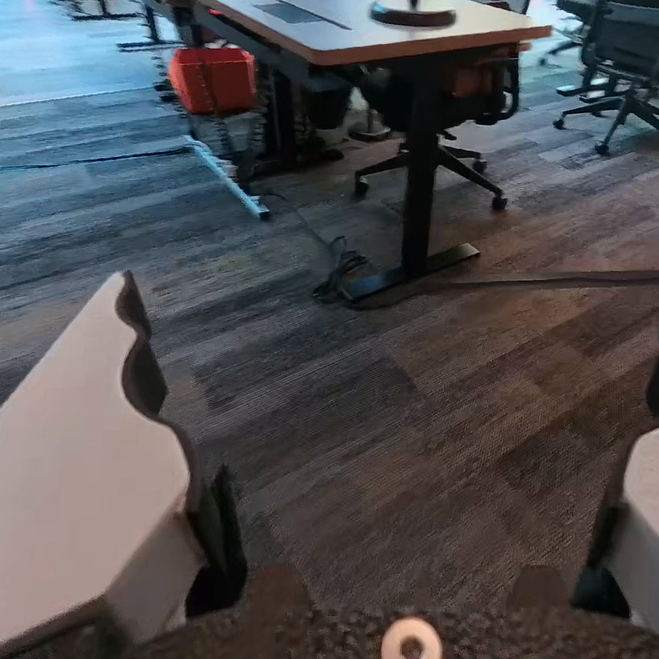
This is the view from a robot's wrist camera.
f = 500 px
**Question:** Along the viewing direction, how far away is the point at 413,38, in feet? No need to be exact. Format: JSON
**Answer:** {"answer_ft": 4}

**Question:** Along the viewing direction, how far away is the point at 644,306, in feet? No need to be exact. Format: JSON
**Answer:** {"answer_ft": 5}

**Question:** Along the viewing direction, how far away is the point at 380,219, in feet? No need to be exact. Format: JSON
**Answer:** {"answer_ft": 7}

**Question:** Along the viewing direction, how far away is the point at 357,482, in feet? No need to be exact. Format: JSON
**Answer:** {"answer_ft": 4}

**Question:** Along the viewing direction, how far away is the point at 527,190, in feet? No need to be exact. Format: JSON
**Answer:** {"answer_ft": 7}

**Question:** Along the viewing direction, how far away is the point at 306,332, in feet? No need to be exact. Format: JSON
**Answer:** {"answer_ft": 5}

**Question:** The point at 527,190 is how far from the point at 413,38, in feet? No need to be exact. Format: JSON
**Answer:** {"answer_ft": 4}

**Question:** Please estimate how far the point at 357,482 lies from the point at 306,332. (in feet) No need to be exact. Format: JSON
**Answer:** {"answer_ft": 2}

